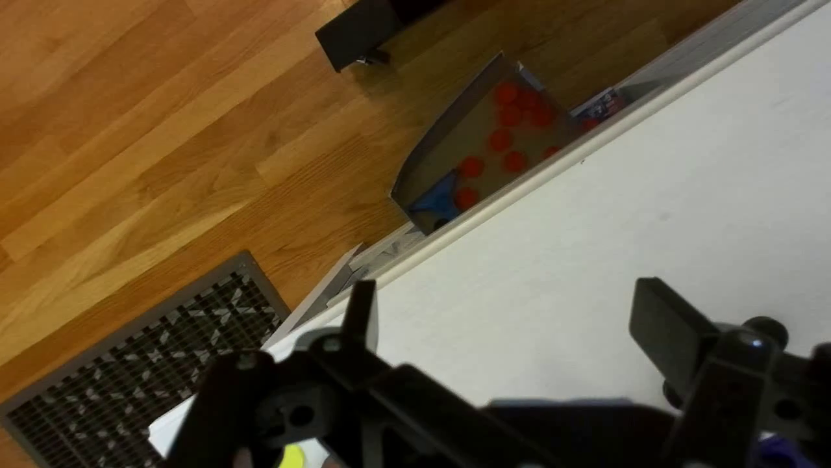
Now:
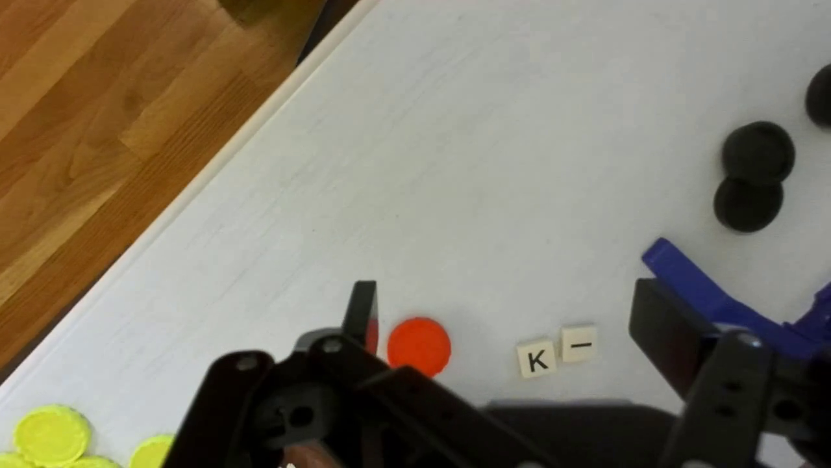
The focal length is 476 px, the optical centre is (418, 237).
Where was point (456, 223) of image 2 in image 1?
[492, 357]
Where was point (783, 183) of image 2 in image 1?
hidden
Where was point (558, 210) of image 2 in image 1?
[559, 363]
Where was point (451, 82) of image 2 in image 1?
[505, 277]
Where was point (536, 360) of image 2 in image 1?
hidden
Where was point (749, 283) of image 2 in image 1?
hidden
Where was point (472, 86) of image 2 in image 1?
[518, 282]
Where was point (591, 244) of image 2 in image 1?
[577, 388]
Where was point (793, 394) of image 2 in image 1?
on the gripper
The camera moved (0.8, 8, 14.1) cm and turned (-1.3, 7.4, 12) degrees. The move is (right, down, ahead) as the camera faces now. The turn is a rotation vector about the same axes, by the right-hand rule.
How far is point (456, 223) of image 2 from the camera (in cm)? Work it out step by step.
In image 1: (492, 357)
Lens distortion: small
Without the rotation = (492, 357) rotated by (1.3, -7.4, -12) degrees = (452, 333)
Parallax in y = 333 - 223 = 110 px
Pixels from centre = 333 - 237 = 96 px
Depth = (focal length * move down - pixels from centre * move ahead) / parallax = (476 * 8 - 96 * 14.1) / 110 = (3808 - 1353.6) / 110 = 2454.4 / 110 = 22.3 cm
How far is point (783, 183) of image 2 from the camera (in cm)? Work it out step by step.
In image 1: hidden, so can't triangulate
Depth ~ 23.9 cm
